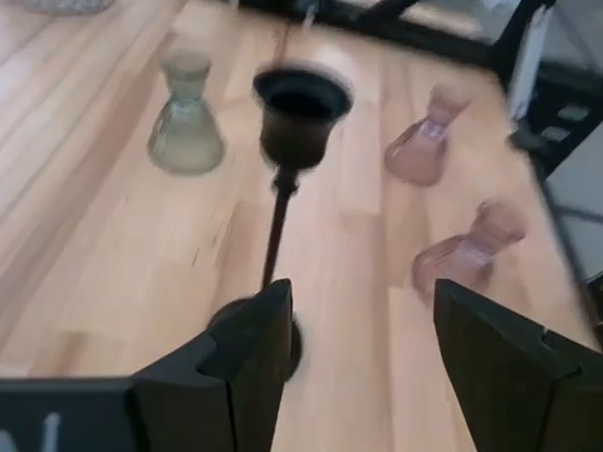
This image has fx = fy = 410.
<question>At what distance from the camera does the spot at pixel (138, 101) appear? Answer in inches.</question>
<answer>16.7 inches.</answer>
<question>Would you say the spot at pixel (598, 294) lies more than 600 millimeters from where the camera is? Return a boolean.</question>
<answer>False</answer>
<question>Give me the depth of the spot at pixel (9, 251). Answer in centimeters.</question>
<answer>29.9 centimeters.</answer>
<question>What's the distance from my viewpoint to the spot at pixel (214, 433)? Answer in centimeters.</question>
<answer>5.5 centimeters.</answer>
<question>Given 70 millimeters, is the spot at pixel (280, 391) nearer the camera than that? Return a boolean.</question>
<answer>False</answer>
